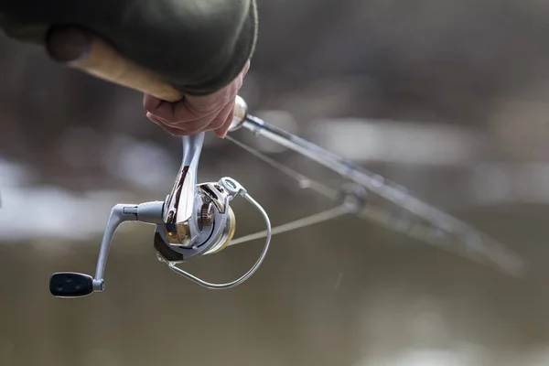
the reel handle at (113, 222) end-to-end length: 10.4 cm
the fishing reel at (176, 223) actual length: 17.2 cm
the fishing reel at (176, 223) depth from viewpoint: 70.0 cm
